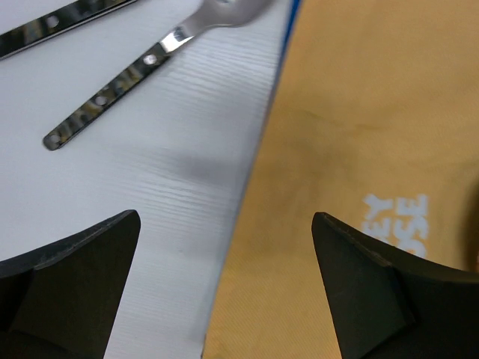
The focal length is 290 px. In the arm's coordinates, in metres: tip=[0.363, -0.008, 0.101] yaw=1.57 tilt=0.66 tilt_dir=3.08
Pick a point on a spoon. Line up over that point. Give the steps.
Spoon: at (215, 13)
Where the gripper would land: (225, 182)
Offset right in the picture: about -0.006 m
Offset up in the picture: about 0.118 m
Picture right, in the arm's axes = (cos(yaw), sin(yaw)) = (cos(1.57), sin(1.57)) = (0.001, 1.000)
Picture up, in the arm's axes = (-sin(yaw), cos(yaw)) = (-1.000, 0.001)
Move = offset right * picture right + offset up * picture up = -0.006 * (0.001, 1.000) + 0.118 * (-1.000, 0.001) = (-0.118, -0.006) m
New position = tip + move = (0.363, -0.008) + (-0.118, -0.006) = (0.245, -0.014) m
Distance to move = sqrt((-0.118)^2 + (-0.006)^2) = 0.118 m
Already lined up (within 0.02 m)? 0.118 >= 0.02, so no
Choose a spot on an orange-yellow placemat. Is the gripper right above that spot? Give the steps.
Orange-yellow placemat: at (370, 143)
Where the gripper would land: (225, 182)
Offset right in the picture: about 0.107 m
Offset up in the picture: about 0.031 m
Picture right, in the arm's axes = (cos(yaw), sin(yaw)) = (cos(1.57), sin(1.57)) = (0.001, 1.000)
Picture up, in the arm's axes = (-sin(yaw), cos(yaw)) = (-1.000, 0.001)
Move = offset right * picture right + offset up * picture up = 0.107 * (0.001, 1.000) + 0.031 * (-1.000, 0.001) = (-0.031, 0.107) m
New position = tip + move = (0.363, -0.008) + (-0.031, 0.107) = (0.332, 0.099) m
Distance to move = sqrt((-0.031)^2 + 0.107^2) = 0.111 m
Lined up (within 0.02 m)? 0.111 >= 0.02, so no
